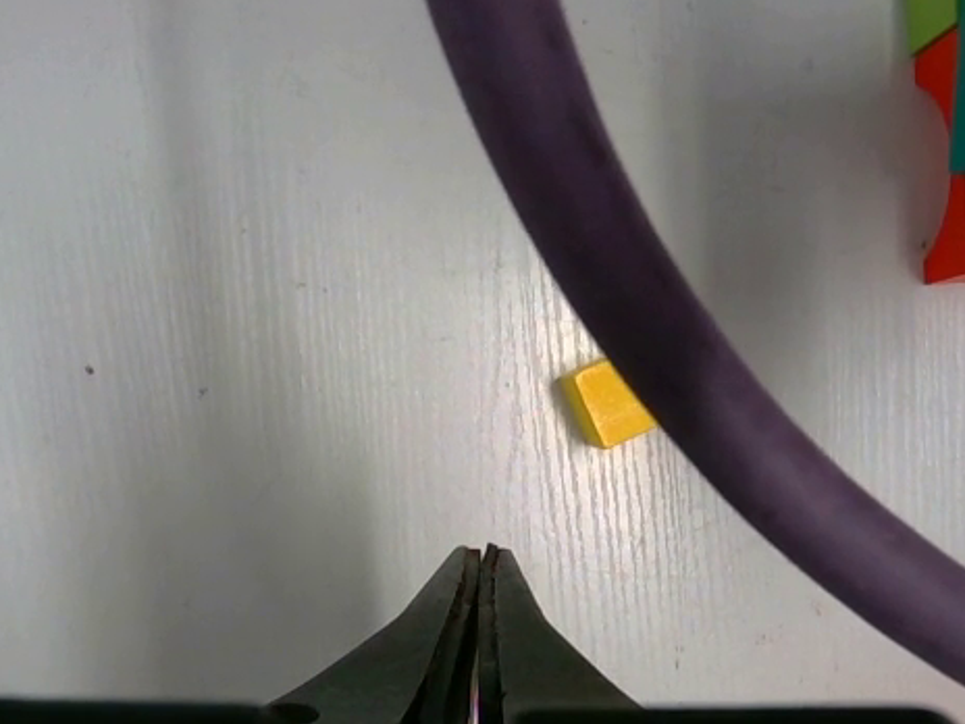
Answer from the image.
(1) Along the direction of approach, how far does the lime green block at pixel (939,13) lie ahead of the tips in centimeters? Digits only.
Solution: 19.0
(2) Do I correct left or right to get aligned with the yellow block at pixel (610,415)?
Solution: right
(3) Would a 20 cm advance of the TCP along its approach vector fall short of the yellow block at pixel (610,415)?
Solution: no
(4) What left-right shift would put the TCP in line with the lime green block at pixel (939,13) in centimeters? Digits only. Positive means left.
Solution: -13.7
